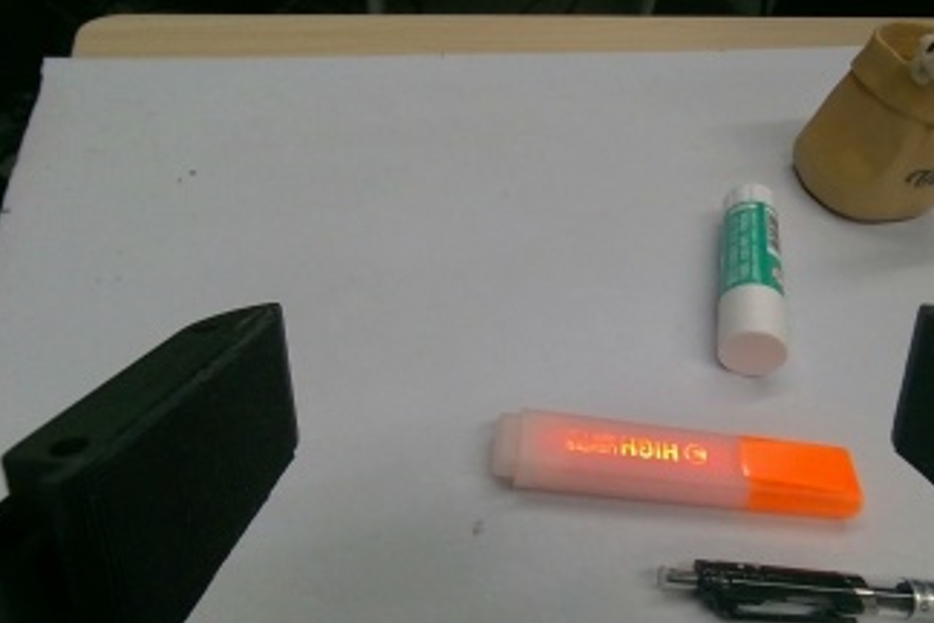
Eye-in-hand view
With the gripper at the image centre, which of its sides is more likely to bump the black pen at (750,592), left or right? -> Right.
Looking from the camera, on which side of the black pen at (750,592) would you find the highlighter at (563,454), right or left? -> Left.
